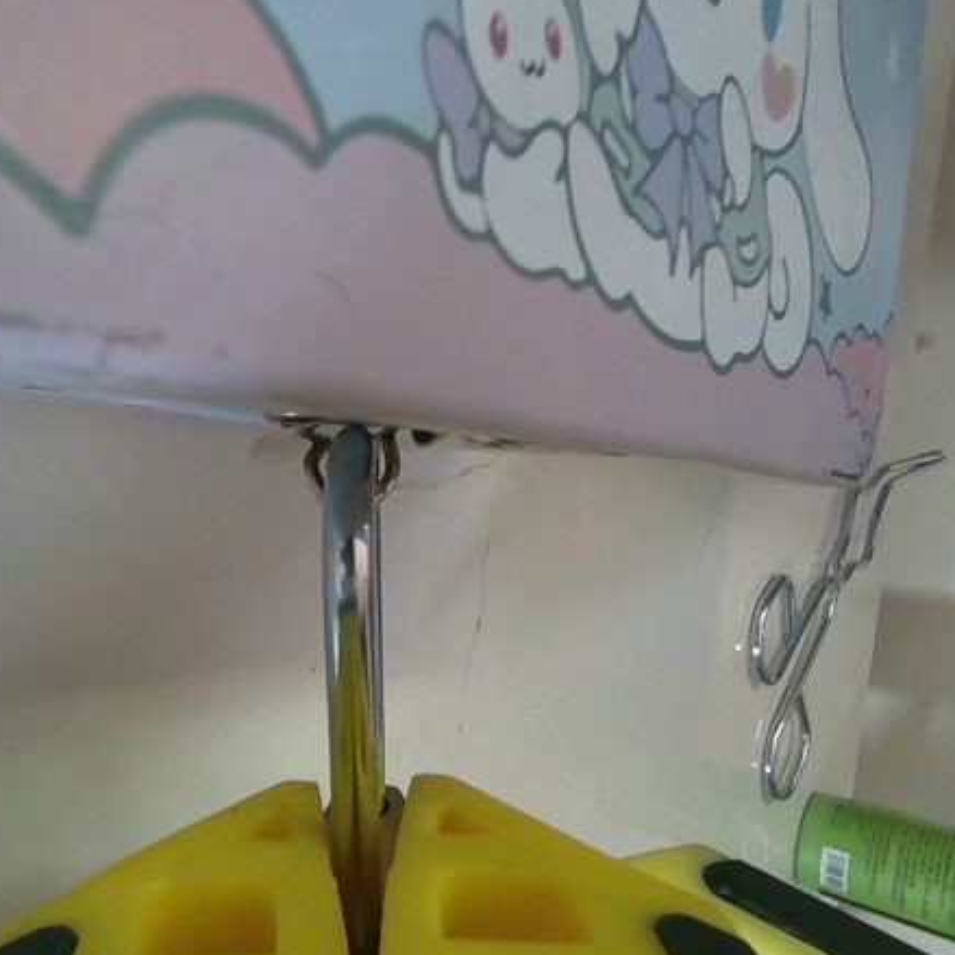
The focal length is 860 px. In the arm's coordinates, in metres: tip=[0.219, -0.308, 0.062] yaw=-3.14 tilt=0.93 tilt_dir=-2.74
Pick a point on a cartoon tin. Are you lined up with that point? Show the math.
Cartoon tin: pixel (90, 251)
Going straight down, the gripper lands at: (119, 731)
Gap right in the picture ≈ -0.036 m
Gap up in the picture ≈ 0.056 m
Picture right, in the arm's axes = (cos(yaw), sin(yaw)) = (cos(-3.14), sin(-3.14)) = (-1.000, -0.002)
Picture up, in the arm's axes = (-sin(yaw), cos(yaw)) = (0.002, -1.000)
Move = gap right · picture right + gap up · picture up = -0.036 · (-1.000, -0.002) + 0.056 · (0.002, -1.000) = (0.036, -0.056) m
Goal = tip + move = (0.219, -0.308) + (0.036, -0.056) = (0.255, -0.364) m
Length of the move = √(0.036² + (-0.056)²) = 0.067 m
Lined up (within 0.02 m)? 0.067 ≥ 0.02, so no
